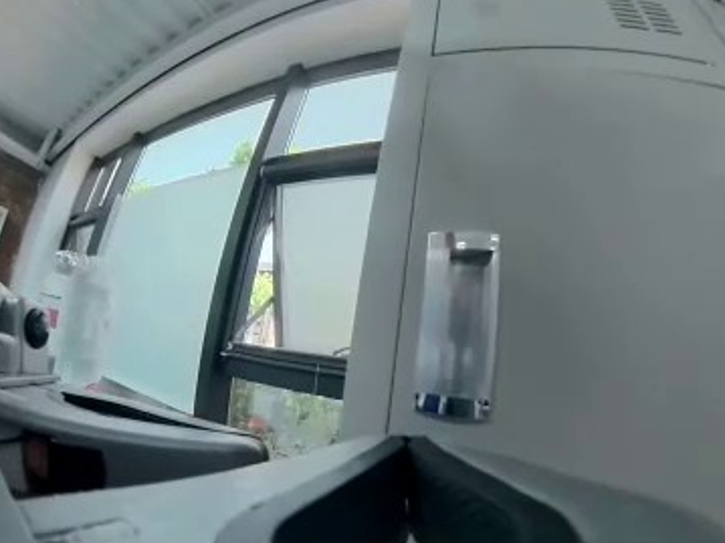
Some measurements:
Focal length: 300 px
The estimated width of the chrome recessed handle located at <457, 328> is 4.2 cm.
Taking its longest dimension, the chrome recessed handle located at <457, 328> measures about 10.8 cm.
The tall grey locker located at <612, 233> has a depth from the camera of 15.9 cm.
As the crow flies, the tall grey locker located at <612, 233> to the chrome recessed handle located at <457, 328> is 10.8 cm.
